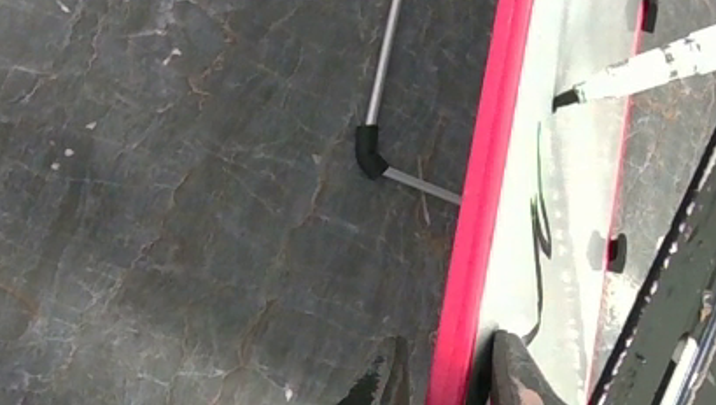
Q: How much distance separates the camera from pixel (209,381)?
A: 31.8 cm
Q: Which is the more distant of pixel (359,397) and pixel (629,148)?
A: pixel (629,148)
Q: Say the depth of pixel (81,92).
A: 30.9 cm
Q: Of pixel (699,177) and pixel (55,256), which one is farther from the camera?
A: pixel (699,177)
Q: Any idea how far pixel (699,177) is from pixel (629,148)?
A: 7.4 cm
